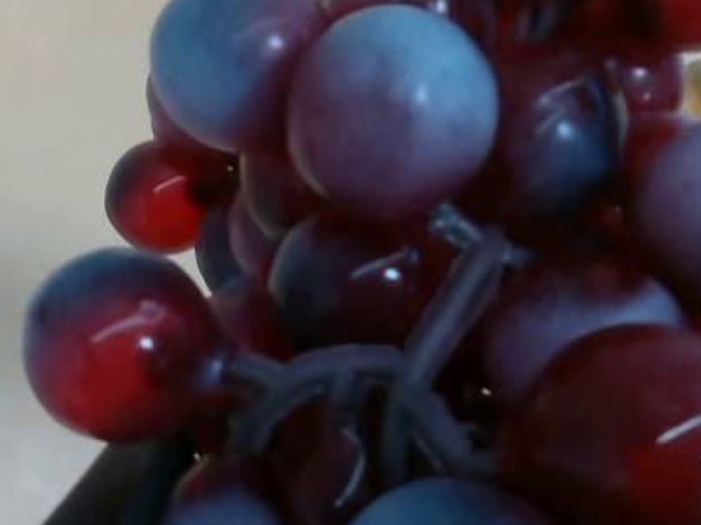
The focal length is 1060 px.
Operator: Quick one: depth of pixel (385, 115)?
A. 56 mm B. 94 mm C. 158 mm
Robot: B
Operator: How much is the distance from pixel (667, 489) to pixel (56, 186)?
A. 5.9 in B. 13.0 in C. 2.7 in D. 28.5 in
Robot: B
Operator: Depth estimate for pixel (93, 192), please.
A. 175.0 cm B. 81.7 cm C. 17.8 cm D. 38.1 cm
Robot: D
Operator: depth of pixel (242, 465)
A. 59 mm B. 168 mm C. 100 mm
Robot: C
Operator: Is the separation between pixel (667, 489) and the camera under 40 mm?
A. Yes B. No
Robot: B
